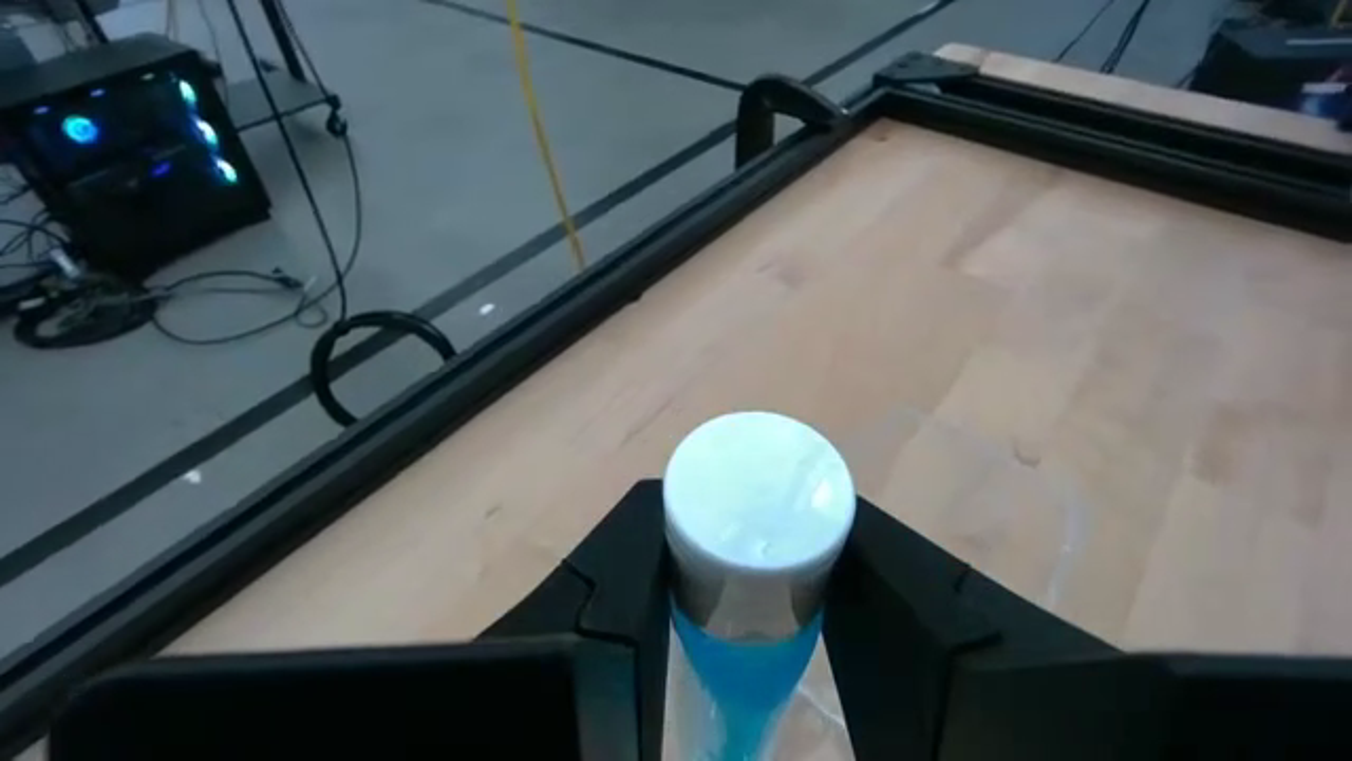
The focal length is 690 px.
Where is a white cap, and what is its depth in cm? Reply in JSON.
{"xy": [757, 487], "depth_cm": 8.2}
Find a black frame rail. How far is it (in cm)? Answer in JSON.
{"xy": [1279, 182], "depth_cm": 39.6}
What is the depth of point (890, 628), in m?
0.07
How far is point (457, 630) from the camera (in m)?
0.23
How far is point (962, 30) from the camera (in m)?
2.94
